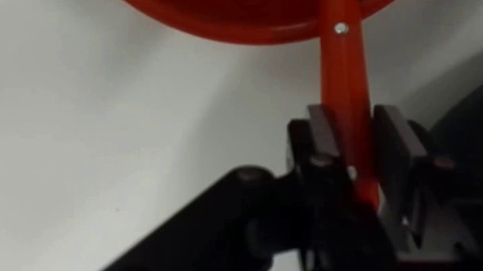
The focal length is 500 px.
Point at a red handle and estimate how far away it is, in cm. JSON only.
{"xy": [342, 45], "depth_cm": 17.2}
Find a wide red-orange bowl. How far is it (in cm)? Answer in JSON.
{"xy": [245, 3], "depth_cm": 20.7}
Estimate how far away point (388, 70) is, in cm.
25.3
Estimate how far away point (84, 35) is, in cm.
23.7
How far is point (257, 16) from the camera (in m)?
0.20
